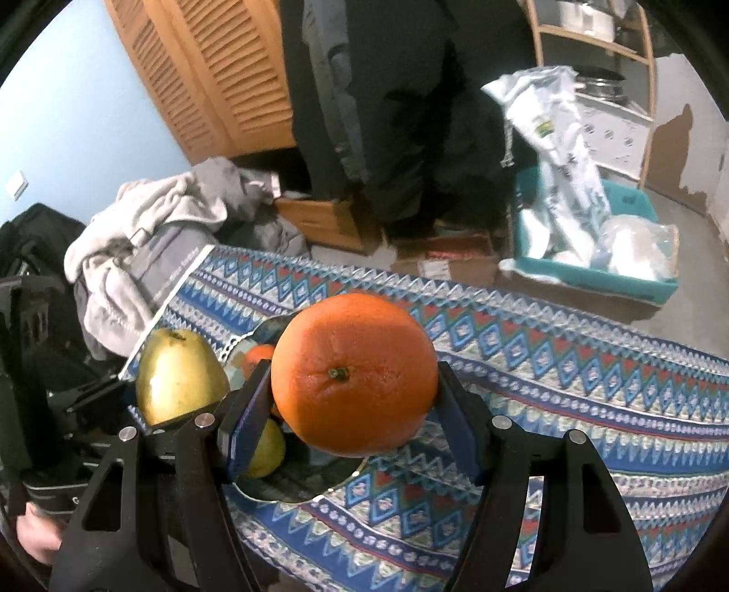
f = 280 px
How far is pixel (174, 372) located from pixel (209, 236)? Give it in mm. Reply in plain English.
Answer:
Pixel (209, 236) lies at a distance from pixel (174, 372) of about 576mm.
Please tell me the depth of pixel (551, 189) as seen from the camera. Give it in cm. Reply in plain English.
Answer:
Pixel (551, 189) is at a depth of 36.1cm.
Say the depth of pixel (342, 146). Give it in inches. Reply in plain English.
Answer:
The distance between the lens and pixel (342, 146) is 20.4in.
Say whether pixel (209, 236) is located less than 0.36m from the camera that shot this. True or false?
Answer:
False.
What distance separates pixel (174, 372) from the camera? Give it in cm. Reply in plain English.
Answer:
Along the camera's viewing axis, pixel (174, 372) is 12.5cm out.
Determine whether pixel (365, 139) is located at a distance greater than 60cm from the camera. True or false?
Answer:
False.
